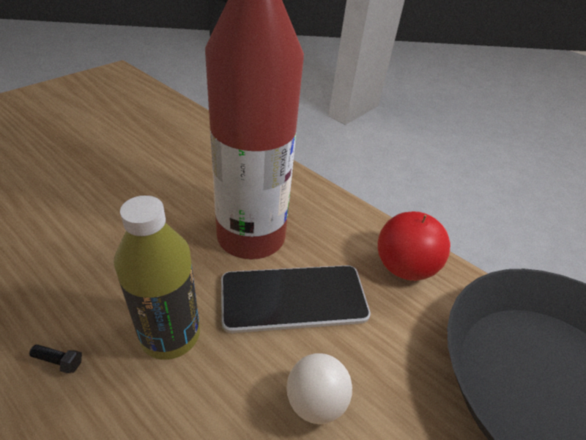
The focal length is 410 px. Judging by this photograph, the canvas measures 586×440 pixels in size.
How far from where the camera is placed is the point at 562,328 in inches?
17.83

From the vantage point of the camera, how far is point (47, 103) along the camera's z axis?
28.12 inches

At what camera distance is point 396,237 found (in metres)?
0.45

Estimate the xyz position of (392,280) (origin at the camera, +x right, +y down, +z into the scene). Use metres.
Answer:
(0.119, 0.072, 0.487)

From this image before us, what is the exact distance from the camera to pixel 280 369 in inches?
15.55

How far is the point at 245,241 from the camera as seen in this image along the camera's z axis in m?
0.47

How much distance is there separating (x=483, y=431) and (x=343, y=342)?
14.4 centimetres

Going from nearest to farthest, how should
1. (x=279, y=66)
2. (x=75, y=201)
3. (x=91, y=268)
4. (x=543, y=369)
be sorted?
(x=279, y=66), (x=543, y=369), (x=91, y=268), (x=75, y=201)

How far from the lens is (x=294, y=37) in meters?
0.35

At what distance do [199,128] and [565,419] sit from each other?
0.62m

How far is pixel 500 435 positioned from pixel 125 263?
0.35 metres

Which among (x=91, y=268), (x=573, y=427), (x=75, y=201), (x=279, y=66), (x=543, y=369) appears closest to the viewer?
(x=279, y=66)

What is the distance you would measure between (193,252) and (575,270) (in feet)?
5.96

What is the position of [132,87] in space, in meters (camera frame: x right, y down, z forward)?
(-0.307, -0.253, 0.780)

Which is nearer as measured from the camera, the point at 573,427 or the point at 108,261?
the point at 573,427

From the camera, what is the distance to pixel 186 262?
330mm

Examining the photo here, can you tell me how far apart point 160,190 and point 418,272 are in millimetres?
359

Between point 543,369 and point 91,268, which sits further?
point 91,268

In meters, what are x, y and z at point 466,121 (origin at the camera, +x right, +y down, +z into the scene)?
(1.112, -0.632, 2.623)

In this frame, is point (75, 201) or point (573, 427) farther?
point (75, 201)

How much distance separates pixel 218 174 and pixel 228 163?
2.7 cm

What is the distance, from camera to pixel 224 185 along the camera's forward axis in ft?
1.40

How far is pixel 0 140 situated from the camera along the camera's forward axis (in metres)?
0.62
